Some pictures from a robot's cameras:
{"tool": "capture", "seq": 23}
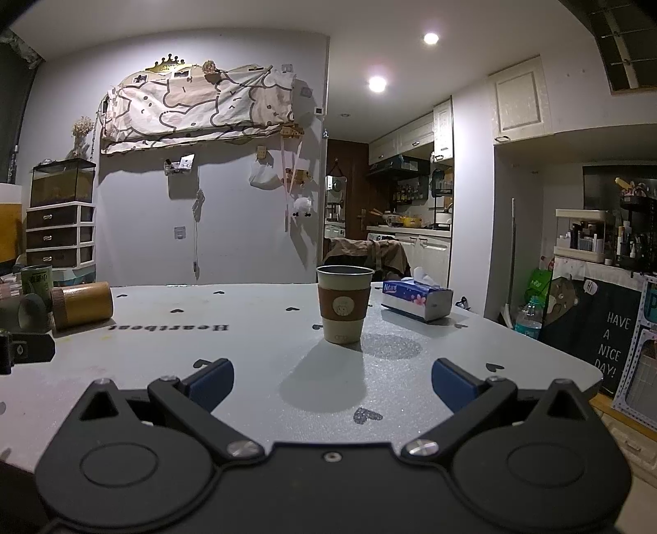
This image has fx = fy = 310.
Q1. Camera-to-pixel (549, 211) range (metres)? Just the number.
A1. 1.73

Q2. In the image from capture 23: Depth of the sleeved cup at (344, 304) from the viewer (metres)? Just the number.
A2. 0.43

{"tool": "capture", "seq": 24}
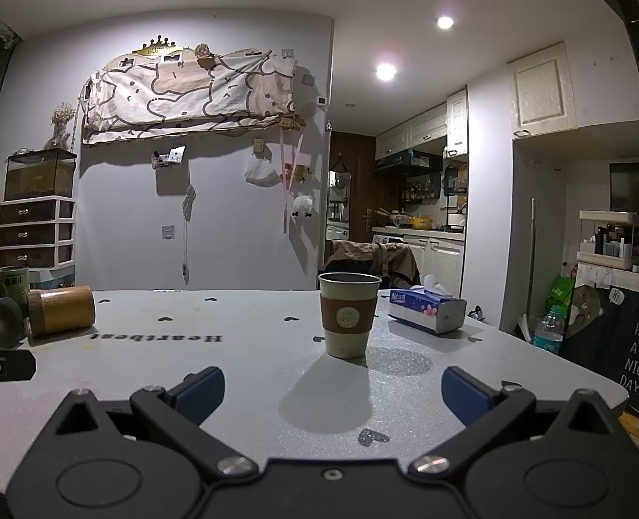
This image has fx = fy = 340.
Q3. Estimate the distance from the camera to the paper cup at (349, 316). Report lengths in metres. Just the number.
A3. 0.42

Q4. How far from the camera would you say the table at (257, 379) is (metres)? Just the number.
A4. 0.37

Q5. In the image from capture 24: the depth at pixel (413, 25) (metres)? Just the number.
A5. 1.41

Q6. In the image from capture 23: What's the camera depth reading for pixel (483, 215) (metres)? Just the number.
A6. 1.77

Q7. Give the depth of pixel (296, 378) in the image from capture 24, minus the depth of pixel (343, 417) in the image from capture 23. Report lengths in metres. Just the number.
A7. 0.11

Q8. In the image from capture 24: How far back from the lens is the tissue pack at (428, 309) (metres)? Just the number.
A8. 0.54

